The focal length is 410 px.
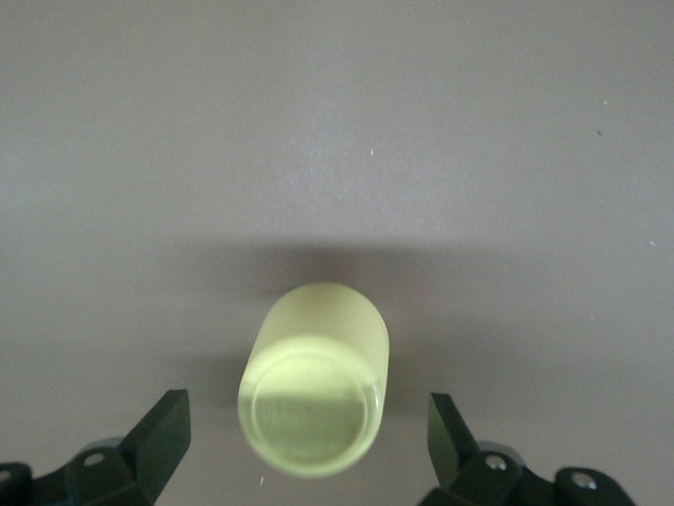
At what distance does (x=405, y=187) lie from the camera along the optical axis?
22.9 cm

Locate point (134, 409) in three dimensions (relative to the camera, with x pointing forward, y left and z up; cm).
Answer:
(24.1, 12.2, -9.2)

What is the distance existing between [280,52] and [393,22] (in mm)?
65

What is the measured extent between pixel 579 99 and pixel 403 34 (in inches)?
4.10

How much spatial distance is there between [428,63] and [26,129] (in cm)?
23.2

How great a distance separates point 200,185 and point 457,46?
16.3 cm

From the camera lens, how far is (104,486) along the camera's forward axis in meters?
0.096

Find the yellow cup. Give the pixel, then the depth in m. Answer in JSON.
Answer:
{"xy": [314, 392], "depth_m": 0.152}

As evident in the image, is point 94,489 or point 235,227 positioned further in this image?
point 235,227

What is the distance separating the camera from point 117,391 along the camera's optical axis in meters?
0.240

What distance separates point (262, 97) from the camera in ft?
0.750

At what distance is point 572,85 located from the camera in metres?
0.224

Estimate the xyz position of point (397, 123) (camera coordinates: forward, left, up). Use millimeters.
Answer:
(227, -32, 73)

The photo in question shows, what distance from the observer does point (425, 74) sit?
226 mm

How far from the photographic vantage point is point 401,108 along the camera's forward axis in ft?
0.744

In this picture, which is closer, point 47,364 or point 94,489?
point 94,489

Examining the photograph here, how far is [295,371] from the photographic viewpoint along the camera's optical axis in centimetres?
15.2
